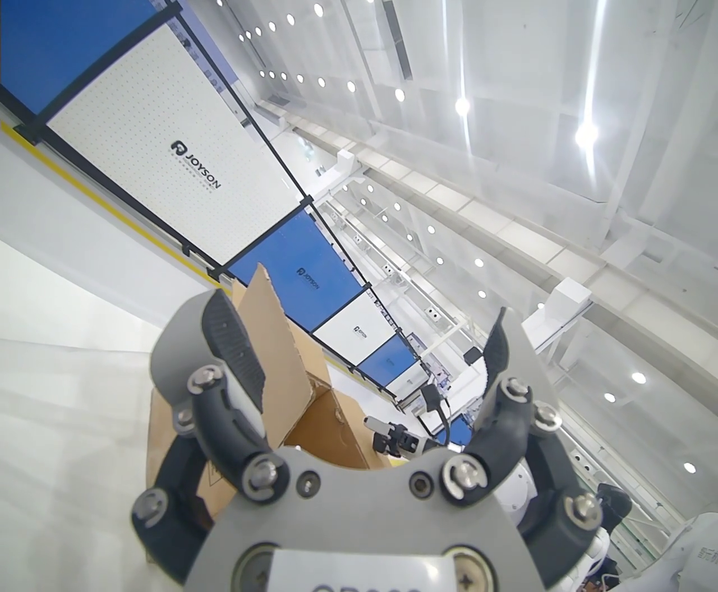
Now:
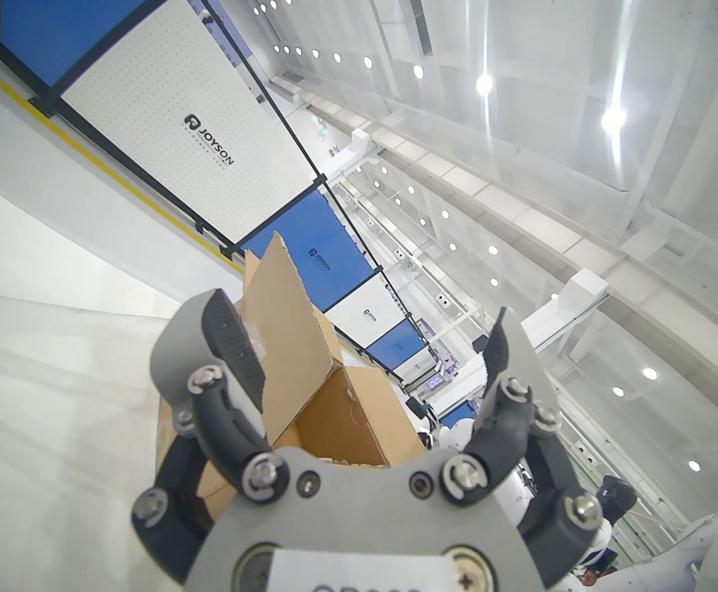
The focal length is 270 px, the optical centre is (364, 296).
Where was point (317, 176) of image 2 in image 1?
[304, 197]
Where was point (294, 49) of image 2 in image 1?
[279, 74]
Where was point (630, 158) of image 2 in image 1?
[604, 171]
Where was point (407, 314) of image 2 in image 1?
[397, 329]
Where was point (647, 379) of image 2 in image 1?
[637, 383]
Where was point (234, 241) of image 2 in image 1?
[222, 262]
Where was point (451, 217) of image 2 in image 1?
[437, 232]
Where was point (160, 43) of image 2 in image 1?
[147, 73]
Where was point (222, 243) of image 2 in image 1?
[210, 264]
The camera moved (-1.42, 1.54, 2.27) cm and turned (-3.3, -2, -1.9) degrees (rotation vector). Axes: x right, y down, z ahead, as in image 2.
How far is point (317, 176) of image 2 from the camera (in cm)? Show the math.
In image 1: (304, 197)
Lens distortion: small
Without the rotation = (304, 197) rotated by (3.3, 2, 1.9) degrees = (316, 178)
Disparity in y = 178 - 176 = 2 px, too small to triangulate
Depth by eye ≈ 242.6 cm
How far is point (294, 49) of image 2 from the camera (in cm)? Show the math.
In image 1: (279, 74)
Lens distortion: too large to triangulate
Depth by eye ≈ 806.8 cm
